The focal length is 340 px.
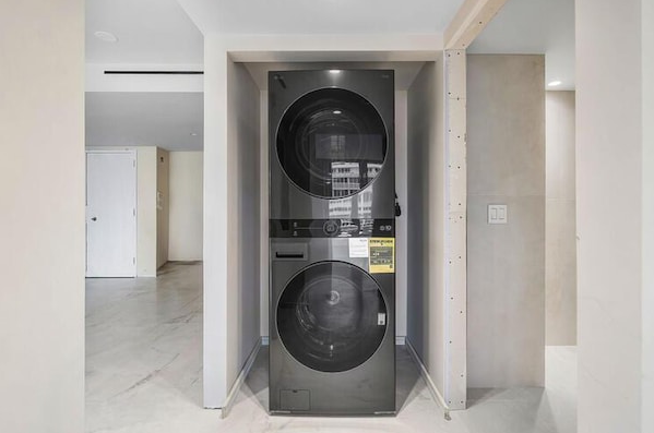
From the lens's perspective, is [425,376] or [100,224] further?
[100,224]

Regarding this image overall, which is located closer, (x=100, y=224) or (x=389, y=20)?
(x=389, y=20)

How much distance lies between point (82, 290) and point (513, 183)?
240 cm

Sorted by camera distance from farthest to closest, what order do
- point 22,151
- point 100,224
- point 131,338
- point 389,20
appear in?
point 100,224
point 131,338
point 389,20
point 22,151

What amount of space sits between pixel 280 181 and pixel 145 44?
166 cm

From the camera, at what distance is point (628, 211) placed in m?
0.74

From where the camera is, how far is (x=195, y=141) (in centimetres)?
580

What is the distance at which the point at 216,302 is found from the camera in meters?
1.96

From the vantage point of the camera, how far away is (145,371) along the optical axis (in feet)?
8.26

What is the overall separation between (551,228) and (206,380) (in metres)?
2.80

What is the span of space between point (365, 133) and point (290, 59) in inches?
27.9

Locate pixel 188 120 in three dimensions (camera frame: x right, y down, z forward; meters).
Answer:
(-1.74, -1.21, 4.25)

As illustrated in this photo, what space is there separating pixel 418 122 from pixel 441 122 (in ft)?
1.86

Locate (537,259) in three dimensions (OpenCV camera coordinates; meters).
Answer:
(1.44, 0.29, 2.28)

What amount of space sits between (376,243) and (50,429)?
149 cm

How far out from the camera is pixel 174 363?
2.64 metres

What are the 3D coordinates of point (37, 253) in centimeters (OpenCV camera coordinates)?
(-67, 9, 78)

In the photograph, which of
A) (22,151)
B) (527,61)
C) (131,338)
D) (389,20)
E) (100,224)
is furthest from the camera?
(100,224)

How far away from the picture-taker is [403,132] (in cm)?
299

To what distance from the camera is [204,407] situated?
2.00 m

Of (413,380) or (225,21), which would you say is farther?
(413,380)

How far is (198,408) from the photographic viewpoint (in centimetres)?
201

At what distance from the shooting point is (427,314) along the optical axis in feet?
7.65
